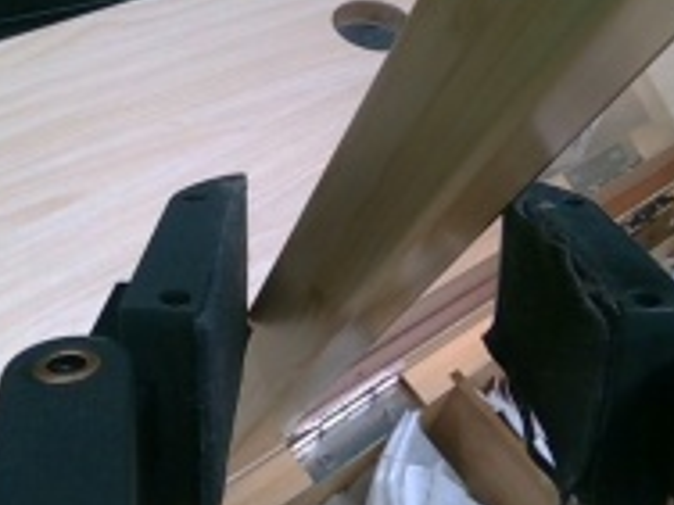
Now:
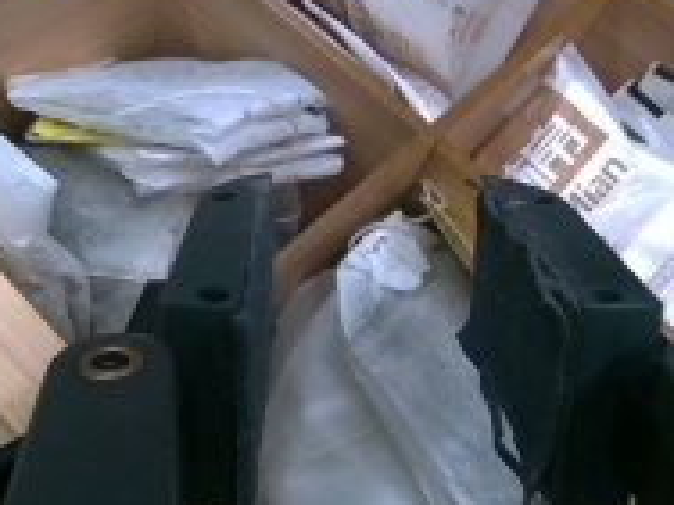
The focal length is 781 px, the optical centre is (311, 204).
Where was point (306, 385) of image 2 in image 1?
out of view
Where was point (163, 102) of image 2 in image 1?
out of view
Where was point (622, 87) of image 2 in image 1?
out of view
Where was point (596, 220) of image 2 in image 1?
out of view
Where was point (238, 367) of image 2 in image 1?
on the gripper
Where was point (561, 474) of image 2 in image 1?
on the gripper
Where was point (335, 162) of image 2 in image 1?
out of view
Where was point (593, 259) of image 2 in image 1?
on the gripper
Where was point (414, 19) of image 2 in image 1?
out of view
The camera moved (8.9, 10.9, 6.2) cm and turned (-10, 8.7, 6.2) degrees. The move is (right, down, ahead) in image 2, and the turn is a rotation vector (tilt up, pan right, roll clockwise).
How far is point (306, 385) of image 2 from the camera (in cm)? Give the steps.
In image 1: out of view, so can't triangulate
Depth ≈ 11.7 cm
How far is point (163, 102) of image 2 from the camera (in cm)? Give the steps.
In image 1: out of view, so can't triangulate
Depth ≈ 11.8 cm
